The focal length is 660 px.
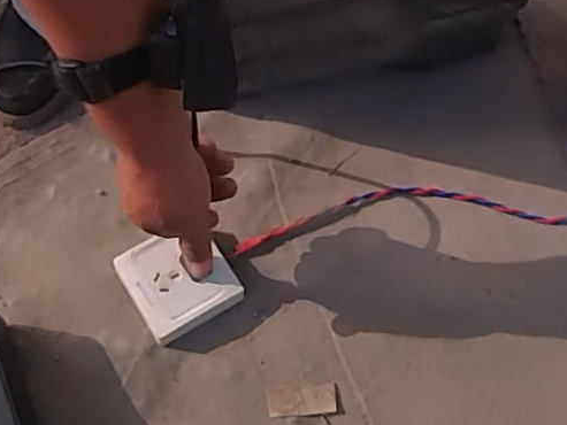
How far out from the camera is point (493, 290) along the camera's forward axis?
0.596m

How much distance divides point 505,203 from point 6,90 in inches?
19.68

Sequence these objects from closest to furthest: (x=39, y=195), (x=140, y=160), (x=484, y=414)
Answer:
(x=140, y=160) < (x=484, y=414) < (x=39, y=195)

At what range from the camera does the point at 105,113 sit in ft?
1.302

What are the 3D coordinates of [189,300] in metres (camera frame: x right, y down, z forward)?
(-0.081, 0.076, 0.561)

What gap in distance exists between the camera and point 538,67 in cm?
71.2

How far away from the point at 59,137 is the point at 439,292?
0.394 meters

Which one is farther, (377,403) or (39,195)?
(39,195)

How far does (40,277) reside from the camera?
58.4 centimetres

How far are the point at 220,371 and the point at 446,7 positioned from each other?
39.0cm

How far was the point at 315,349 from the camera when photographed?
567mm

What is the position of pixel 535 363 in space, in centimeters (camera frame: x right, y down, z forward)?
(21.9, 13.2, 56.6)

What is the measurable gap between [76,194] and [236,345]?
0.681ft

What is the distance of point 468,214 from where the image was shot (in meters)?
0.632

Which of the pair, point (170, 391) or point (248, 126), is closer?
point (170, 391)

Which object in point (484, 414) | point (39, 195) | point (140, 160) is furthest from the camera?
point (39, 195)

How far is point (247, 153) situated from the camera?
0.656m

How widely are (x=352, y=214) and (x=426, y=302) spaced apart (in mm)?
109

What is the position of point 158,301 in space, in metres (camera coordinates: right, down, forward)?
(-0.107, 0.076, 0.558)

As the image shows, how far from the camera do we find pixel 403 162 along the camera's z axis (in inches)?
26.06

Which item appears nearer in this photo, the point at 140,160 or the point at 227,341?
the point at 140,160

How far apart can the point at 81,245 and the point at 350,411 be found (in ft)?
0.925

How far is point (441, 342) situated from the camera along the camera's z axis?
57.2 centimetres
